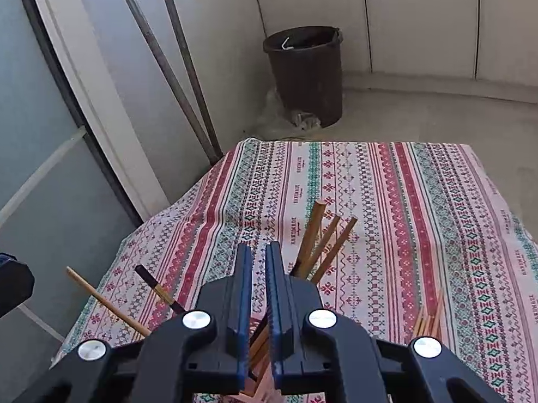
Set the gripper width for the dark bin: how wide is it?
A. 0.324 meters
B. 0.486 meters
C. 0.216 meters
C
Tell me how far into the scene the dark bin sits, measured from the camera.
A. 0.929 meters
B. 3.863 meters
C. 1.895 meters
A
